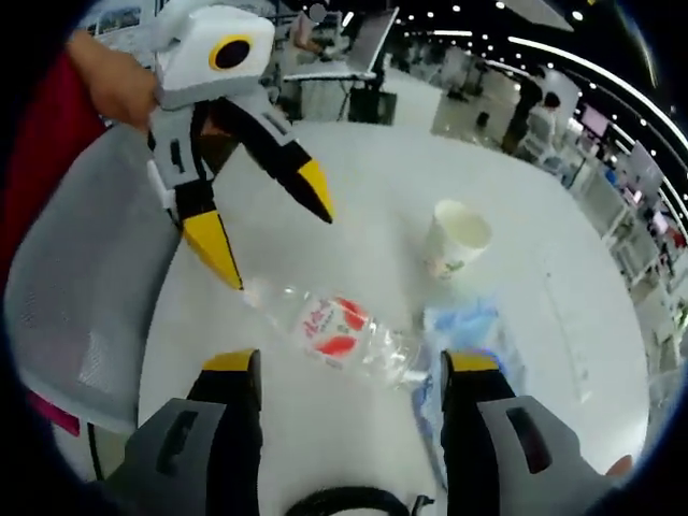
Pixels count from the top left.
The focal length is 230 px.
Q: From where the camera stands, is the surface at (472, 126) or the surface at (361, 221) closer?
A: The surface at (361, 221).
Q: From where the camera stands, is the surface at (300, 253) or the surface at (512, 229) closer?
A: The surface at (300, 253).
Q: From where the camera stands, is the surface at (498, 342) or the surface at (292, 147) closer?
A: The surface at (292, 147).
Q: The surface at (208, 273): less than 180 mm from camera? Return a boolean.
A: False
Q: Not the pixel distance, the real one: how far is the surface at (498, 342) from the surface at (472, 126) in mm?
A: Roughly 4598 mm.
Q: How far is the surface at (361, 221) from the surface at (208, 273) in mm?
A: Roughly 213 mm.
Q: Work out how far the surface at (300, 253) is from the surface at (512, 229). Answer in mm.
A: Roughly 381 mm.
